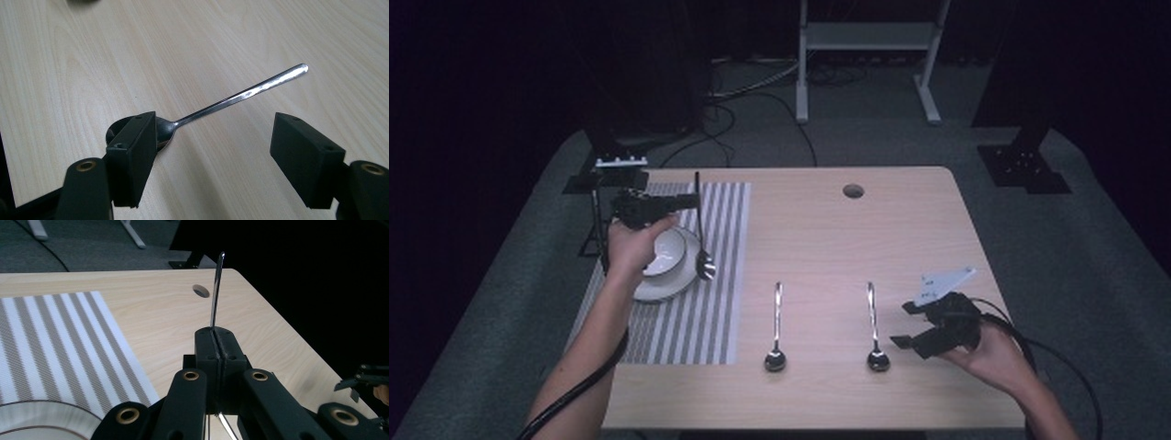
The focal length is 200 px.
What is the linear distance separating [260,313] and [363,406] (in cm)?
34.6

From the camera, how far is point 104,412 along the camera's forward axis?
23.9 cm

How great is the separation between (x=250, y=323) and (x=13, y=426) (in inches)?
18.39

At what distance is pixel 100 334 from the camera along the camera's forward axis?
11.88 inches

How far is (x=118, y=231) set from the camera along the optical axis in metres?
1.79

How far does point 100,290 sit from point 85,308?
0.05 m

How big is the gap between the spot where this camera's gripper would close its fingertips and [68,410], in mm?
174

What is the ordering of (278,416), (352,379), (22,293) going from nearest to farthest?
1. (278,416)
2. (22,293)
3. (352,379)

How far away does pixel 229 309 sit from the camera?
1.684 ft

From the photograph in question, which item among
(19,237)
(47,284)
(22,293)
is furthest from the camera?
(19,237)

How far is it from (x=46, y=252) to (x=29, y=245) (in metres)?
0.09

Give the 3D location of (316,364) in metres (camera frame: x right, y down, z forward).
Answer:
(0.331, 0.093, 0.535)

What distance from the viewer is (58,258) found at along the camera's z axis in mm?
1261

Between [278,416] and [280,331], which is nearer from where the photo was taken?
[278,416]

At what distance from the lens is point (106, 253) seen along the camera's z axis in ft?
4.96

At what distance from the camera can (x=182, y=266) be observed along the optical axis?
1.84 m

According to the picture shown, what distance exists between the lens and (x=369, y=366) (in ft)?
1.21

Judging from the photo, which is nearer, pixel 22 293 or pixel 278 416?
pixel 278 416

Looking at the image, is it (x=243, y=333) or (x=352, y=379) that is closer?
(x=352, y=379)

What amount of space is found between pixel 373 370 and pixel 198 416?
0.46m

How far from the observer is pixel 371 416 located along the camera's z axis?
1.620 ft

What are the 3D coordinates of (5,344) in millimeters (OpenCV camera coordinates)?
(-227, 17, 236)

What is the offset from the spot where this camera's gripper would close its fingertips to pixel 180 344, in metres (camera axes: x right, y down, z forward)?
(-0.036, 0.020, 0.247)

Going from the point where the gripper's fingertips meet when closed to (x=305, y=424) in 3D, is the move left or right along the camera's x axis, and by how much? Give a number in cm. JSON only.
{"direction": "right", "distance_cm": 1.8}

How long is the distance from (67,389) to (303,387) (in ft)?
1.49

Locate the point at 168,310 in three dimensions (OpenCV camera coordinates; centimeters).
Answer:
(-5.3, -4.0, 40.5)

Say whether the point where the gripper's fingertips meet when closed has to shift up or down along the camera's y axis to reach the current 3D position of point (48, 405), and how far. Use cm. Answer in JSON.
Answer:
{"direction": "down", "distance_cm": 6.6}
